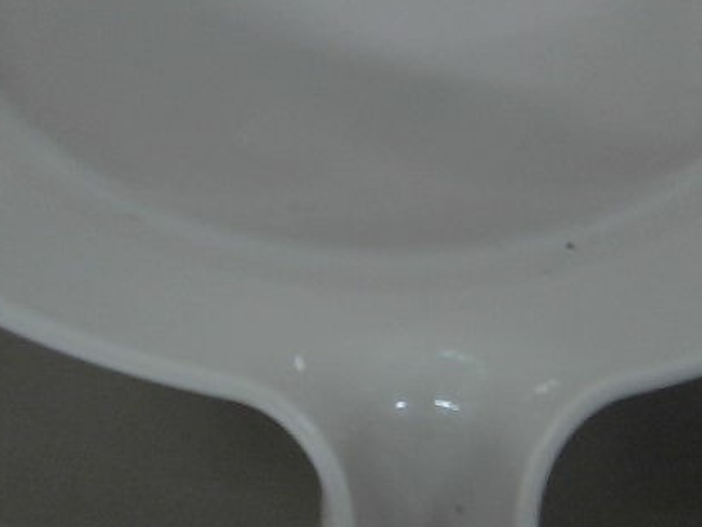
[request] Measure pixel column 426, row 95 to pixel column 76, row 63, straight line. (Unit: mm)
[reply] 70 mm
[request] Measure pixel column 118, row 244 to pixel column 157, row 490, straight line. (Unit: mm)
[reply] 77 mm
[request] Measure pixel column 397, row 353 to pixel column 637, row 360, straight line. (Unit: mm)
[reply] 38 mm
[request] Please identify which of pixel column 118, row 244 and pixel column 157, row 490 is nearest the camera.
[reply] pixel column 118, row 244
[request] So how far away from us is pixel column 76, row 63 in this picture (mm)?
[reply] 157 mm
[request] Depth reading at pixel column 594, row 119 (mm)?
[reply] 167 mm
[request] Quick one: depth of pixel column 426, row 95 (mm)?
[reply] 165 mm
